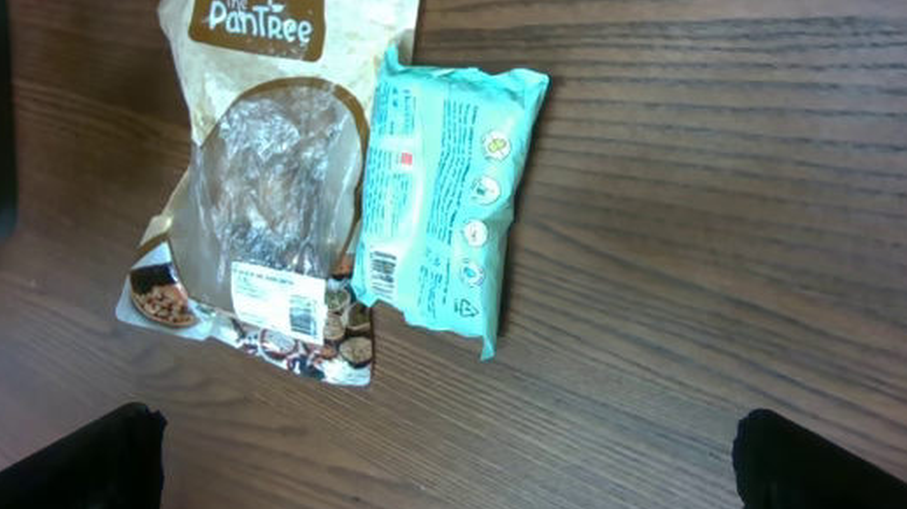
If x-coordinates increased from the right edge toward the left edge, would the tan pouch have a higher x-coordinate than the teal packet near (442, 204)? yes
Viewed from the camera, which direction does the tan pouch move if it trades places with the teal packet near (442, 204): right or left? right
